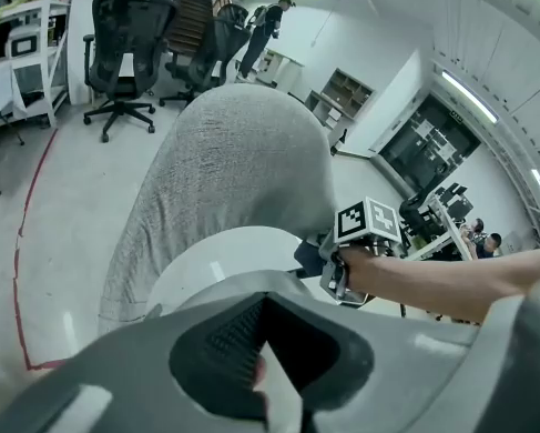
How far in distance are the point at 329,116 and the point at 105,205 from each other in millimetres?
2971

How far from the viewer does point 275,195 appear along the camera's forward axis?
332 millimetres

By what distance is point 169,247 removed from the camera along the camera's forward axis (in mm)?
229

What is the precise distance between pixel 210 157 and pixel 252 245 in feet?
2.656

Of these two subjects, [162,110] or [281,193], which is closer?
[281,193]

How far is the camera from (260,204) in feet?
1.104

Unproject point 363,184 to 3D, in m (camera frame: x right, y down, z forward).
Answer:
(1.607, -0.535, 2.675)

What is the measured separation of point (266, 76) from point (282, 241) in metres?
3.877

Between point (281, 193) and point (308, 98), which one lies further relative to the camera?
point (308, 98)

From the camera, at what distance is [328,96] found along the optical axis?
257.2 cm

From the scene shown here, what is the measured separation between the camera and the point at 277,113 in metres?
0.220

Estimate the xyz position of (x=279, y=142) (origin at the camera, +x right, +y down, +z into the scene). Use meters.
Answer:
(0.016, -0.117, 0.253)

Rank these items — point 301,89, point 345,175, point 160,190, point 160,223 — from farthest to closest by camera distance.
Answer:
point 301,89 → point 345,175 → point 160,223 → point 160,190

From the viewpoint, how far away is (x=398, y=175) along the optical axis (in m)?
4.057

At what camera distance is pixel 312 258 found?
0.363 metres

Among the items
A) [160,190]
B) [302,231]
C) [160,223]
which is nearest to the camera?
[160,190]

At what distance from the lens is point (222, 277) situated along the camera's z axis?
787 mm

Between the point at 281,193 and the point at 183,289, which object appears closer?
the point at 281,193

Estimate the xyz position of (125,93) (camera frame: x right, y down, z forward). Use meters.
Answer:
(-0.962, -0.823, 0.744)

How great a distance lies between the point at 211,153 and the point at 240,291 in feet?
1.048

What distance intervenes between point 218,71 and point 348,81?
7.480 feet

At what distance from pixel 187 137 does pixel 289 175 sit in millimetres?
194

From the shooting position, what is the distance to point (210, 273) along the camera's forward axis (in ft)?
2.522
